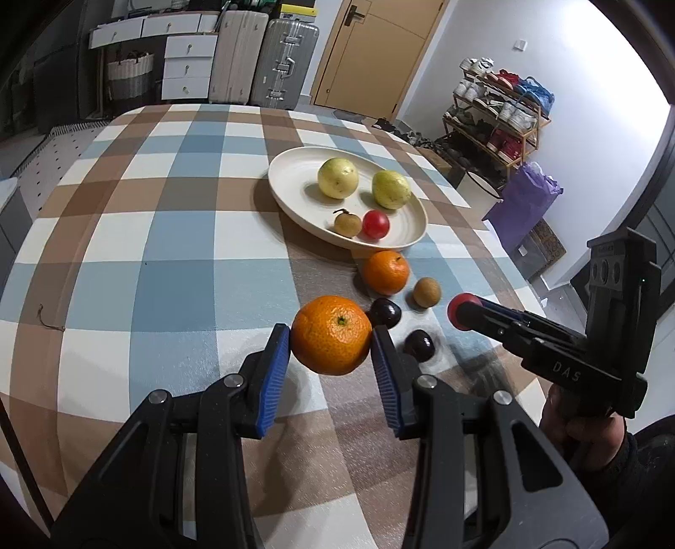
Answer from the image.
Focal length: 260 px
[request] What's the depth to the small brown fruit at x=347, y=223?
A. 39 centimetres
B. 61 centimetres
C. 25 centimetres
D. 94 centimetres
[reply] C.
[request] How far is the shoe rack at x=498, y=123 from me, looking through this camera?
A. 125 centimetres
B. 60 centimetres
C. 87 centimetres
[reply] A.
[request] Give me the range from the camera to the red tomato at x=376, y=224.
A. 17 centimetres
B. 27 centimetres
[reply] B.
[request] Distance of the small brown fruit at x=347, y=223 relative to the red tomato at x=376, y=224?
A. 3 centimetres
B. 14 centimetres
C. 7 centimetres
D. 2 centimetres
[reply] A.
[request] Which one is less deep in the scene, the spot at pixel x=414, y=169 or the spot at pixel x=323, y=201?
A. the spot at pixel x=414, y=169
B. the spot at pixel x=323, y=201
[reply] B.
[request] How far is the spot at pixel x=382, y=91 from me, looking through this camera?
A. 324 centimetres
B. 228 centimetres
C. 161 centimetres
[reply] B.
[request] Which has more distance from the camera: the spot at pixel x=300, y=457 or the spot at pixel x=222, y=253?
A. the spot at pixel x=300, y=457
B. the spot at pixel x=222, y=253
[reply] B.
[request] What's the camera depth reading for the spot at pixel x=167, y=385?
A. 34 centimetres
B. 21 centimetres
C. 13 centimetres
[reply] C.
